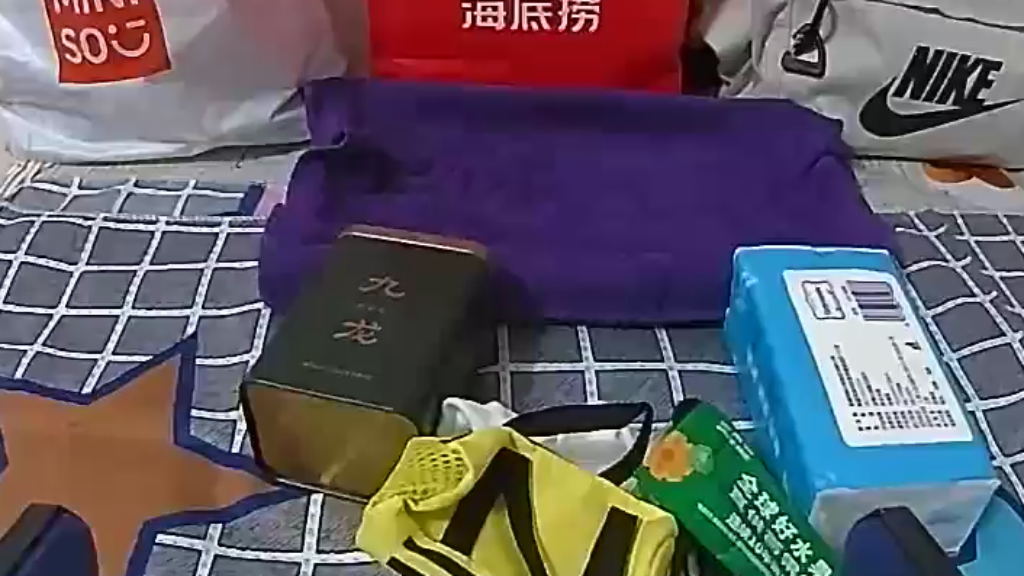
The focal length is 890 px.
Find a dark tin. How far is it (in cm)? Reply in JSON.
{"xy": [372, 363], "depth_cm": 36.1}
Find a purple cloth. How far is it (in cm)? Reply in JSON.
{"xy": [575, 203], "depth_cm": 56.3}
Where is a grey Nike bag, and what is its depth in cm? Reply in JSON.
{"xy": [915, 58], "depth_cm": 58.5}
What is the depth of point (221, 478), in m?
0.386
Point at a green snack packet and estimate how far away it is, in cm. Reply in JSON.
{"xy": [756, 530], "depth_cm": 32.0}
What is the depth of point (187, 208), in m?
0.559
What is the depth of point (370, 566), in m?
0.351
